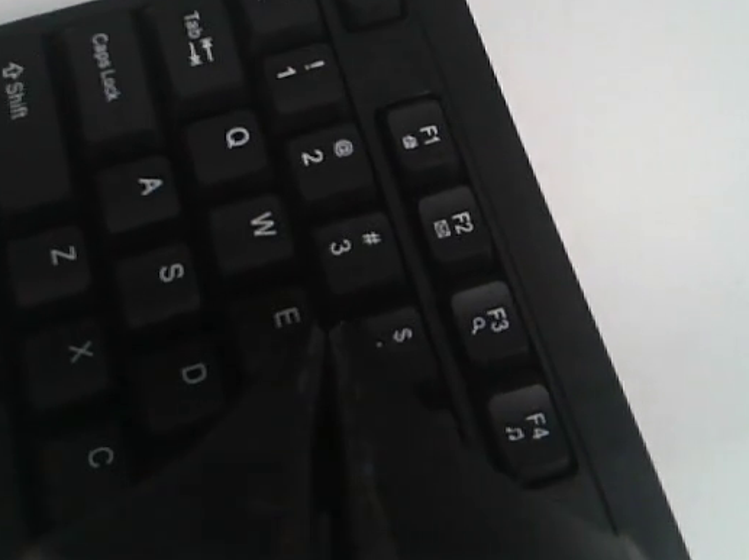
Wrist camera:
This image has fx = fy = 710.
gripper approach distance the keyboard near (151, 184) ... 35 mm
sideways move to the keyboard near (151, 184) ... Left: 34 mm
EE-frame vertical error the keyboard near (151, 184) ... Up: 29 mm
